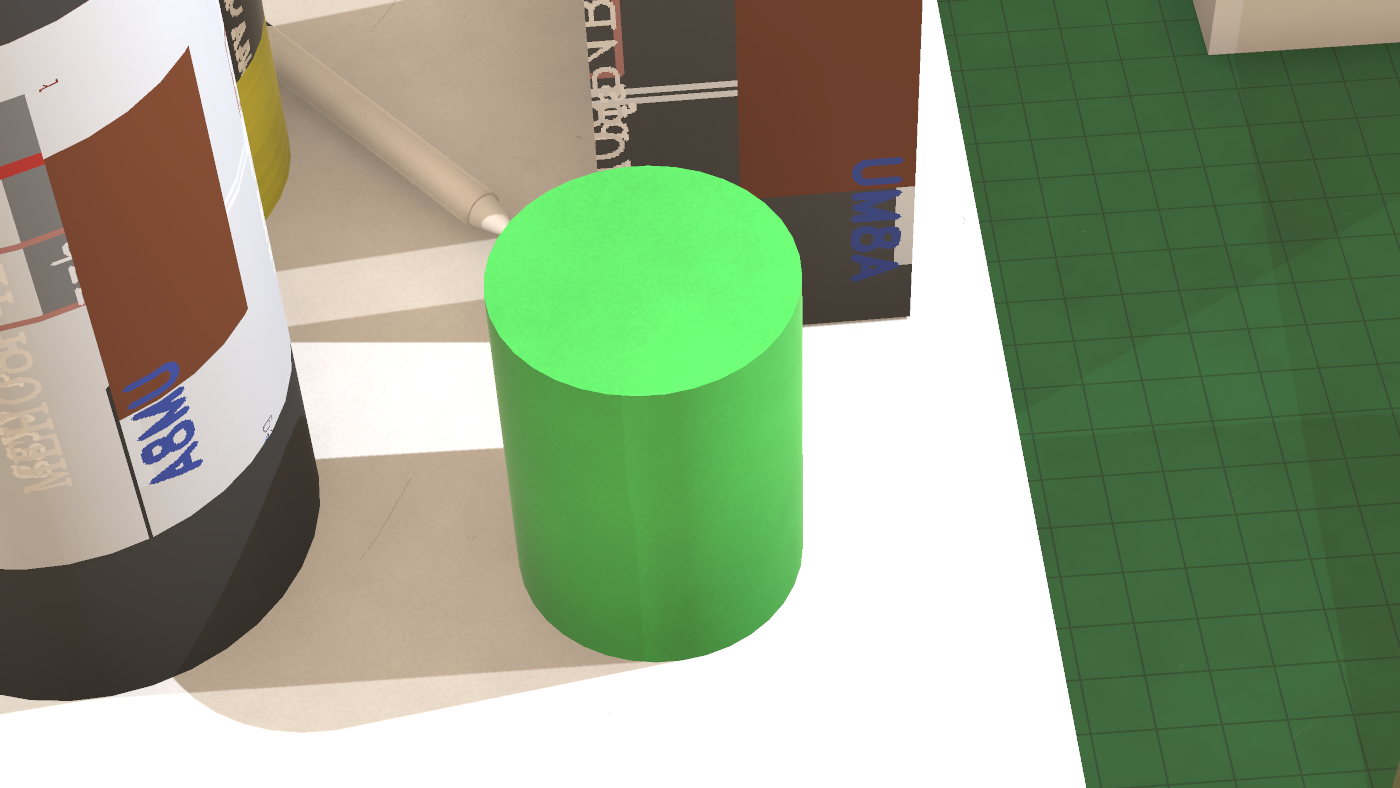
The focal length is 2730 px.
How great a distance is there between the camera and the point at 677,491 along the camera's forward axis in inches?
18.56

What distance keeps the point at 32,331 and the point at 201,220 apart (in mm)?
33

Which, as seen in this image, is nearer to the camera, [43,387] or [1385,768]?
[43,387]

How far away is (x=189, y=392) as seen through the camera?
1.526ft

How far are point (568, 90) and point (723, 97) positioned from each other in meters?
0.11

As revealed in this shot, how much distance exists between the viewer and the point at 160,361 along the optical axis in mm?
455

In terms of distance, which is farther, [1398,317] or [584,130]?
[1398,317]

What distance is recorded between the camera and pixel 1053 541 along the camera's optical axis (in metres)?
1.50

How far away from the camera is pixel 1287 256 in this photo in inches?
64.37

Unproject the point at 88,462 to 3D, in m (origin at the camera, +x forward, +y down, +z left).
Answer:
(0.460, 0.012, 0.103)

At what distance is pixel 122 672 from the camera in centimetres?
50.3

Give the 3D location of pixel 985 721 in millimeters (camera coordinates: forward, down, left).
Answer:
(497, 60, -52)

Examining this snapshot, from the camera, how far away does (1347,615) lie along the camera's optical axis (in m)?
1.46

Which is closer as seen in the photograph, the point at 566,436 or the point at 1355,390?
the point at 566,436

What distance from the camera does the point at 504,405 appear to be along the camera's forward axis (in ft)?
1.57

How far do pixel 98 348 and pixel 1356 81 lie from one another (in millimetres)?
1404

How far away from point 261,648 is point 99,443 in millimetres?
70
